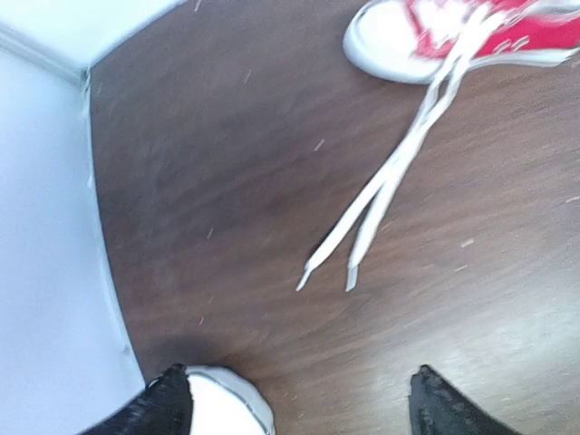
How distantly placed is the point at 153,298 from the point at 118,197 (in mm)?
128

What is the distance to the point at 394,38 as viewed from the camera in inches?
8.20

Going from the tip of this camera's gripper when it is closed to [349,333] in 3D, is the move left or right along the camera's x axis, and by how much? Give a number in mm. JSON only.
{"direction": "right", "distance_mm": 43}

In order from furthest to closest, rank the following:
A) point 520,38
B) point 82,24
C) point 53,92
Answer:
point 53,92, point 82,24, point 520,38

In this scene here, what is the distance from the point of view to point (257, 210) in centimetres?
27.4

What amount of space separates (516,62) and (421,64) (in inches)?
4.73

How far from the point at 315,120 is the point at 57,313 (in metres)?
0.350

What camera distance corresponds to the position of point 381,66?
225 mm

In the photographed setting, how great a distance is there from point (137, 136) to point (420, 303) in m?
0.349

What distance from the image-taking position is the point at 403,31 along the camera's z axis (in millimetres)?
206

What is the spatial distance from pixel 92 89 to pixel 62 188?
15.7 centimetres

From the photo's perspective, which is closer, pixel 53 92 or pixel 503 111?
pixel 503 111

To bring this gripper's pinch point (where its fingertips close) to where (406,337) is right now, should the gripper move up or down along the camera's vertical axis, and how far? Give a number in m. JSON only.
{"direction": "down", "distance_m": 0.040}

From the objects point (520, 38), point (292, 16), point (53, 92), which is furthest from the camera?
point (53, 92)

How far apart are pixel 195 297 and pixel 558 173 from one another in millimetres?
370

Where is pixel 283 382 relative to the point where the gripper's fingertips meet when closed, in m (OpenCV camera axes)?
(-0.015, 0.091, 0.165)

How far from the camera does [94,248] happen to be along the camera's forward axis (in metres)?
0.332

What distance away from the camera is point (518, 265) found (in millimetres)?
215

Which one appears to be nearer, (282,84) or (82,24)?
(282,84)

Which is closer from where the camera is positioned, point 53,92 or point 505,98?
point 505,98

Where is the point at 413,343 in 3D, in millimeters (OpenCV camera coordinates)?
(98, 99, 234)

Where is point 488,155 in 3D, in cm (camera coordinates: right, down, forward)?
(16.7, -6.3, 22.7)

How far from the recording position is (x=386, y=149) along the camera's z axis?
249 mm

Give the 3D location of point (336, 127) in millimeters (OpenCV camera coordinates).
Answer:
(35, -89, 261)

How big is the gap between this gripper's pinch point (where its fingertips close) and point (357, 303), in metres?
0.162

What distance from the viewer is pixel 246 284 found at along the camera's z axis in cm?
27.2

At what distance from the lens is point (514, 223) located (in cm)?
21.8
